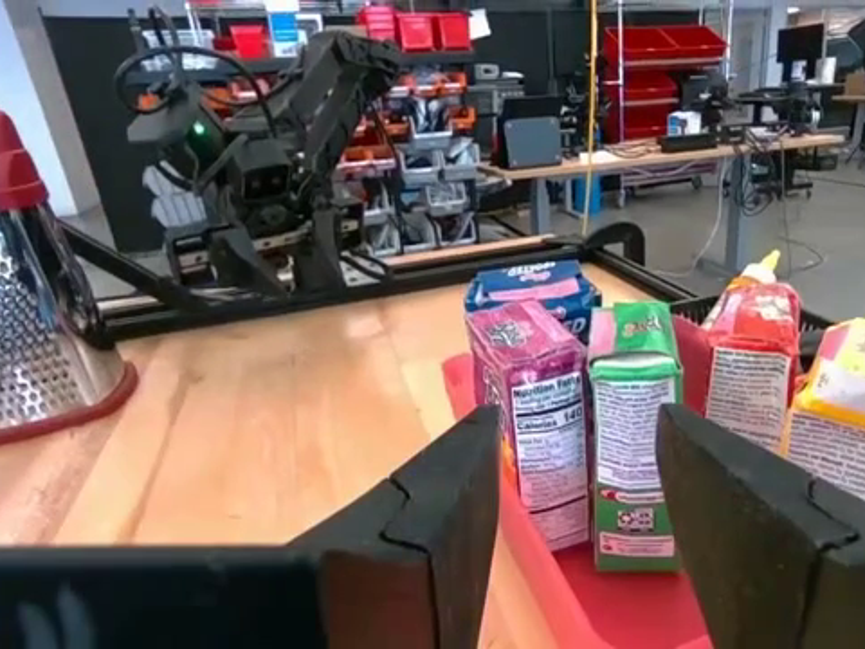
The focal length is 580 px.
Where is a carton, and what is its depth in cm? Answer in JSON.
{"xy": [635, 368], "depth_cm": 23.8}
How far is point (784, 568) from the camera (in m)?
0.064
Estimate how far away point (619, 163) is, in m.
2.019
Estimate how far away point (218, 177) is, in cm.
53.6
